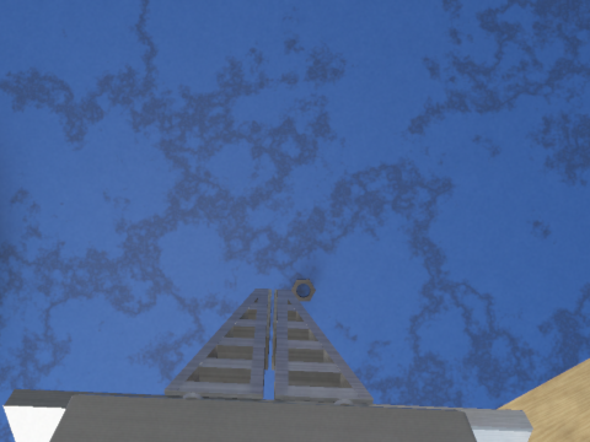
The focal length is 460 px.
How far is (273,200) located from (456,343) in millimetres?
138

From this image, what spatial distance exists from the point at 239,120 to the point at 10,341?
198 mm

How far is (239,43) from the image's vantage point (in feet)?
0.961

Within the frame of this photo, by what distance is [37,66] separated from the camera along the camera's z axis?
29.3 cm

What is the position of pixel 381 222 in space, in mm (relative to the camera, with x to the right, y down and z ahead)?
(52, 1, 283)

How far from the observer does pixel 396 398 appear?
10.85 inches

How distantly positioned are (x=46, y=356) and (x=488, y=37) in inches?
13.25

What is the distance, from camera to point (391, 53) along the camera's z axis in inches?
11.46

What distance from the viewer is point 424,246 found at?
282mm

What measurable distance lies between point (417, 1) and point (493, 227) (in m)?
0.148

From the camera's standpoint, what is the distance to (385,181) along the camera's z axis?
0.936 feet

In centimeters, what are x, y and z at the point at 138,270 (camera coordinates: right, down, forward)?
(-9.7, 3.1, 28.3)

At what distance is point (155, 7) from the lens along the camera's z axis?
295mm

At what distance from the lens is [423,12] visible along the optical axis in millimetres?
293
